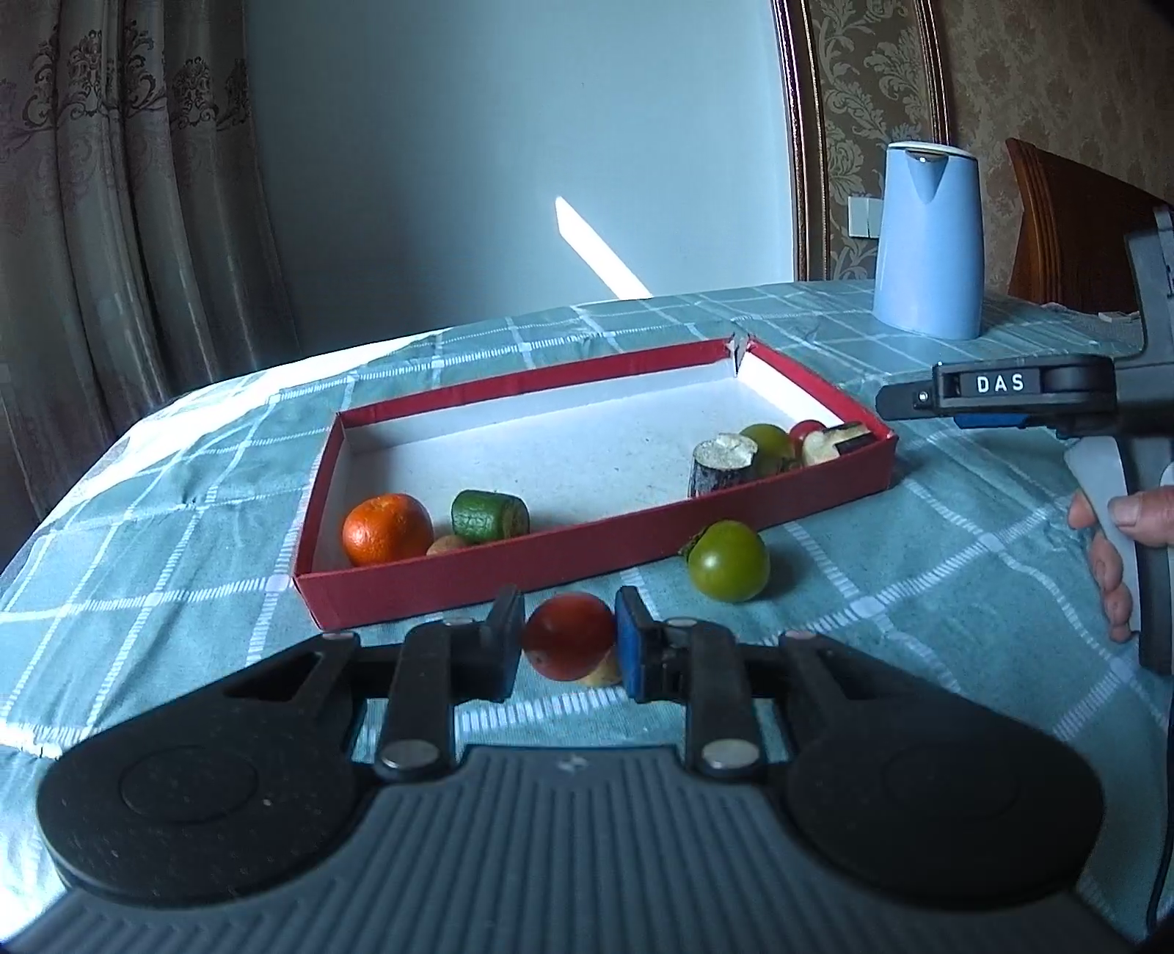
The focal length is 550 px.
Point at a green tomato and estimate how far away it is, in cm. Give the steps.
Position in the image: (730, 561)
Edges: (709, 525), (747, 600)
Apparent size = √((747 − 709)² + (600 − 525)²) = 84 px
True size ≈ 3.5 cm
Distance = focal length × true size ÷ apparent size = 550 × 3.5 ÷ 84 = 22.9 cm
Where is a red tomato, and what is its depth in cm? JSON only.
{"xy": [568, 635], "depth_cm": 13.3}
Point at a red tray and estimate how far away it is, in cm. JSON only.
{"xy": [513, 569], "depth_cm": 22.8}
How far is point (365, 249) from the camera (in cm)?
115.1
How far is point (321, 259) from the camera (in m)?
1.157
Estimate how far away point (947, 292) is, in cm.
49.3
